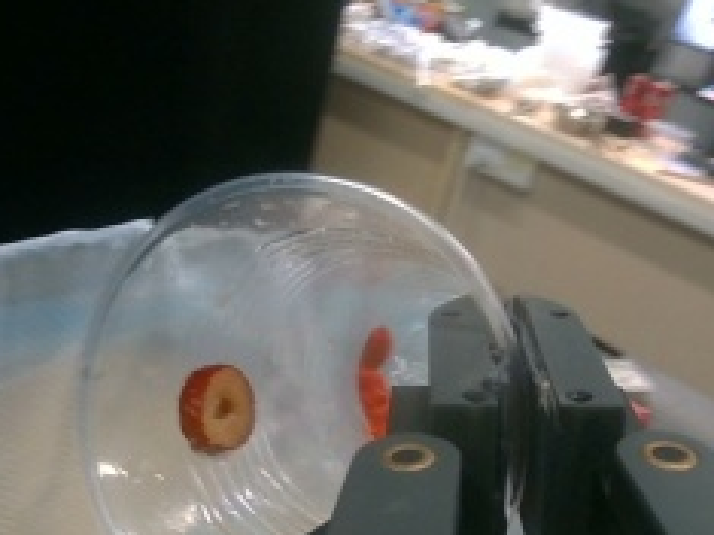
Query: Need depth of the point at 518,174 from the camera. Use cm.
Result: ~149.0 cm
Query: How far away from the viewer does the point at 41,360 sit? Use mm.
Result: ~293 mm
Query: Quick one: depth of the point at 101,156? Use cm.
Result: ~85.1 cm
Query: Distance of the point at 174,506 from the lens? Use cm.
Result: ~15.0 cm
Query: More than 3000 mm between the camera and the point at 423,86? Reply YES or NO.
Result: NO
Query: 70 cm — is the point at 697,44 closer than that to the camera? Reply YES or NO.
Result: NO
